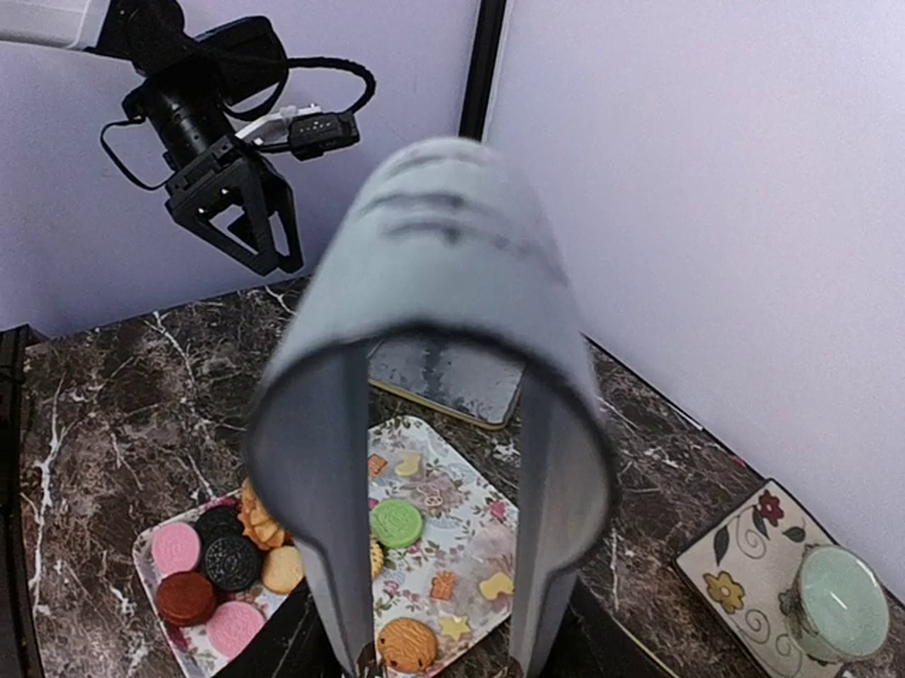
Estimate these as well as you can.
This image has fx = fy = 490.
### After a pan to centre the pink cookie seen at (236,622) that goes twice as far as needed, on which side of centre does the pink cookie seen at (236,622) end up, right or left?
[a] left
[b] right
b

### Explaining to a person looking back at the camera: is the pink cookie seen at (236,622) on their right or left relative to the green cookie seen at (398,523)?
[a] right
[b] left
a

